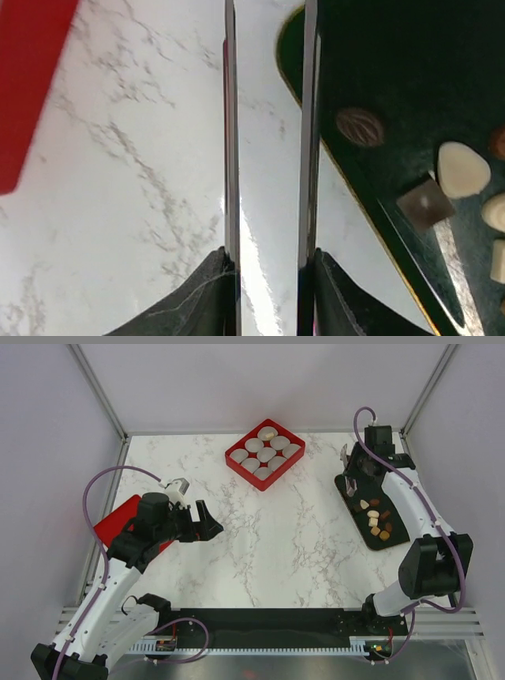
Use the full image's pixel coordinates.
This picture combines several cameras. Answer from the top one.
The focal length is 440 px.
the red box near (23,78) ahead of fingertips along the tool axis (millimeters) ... 191
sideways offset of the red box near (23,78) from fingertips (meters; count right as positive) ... -0.181
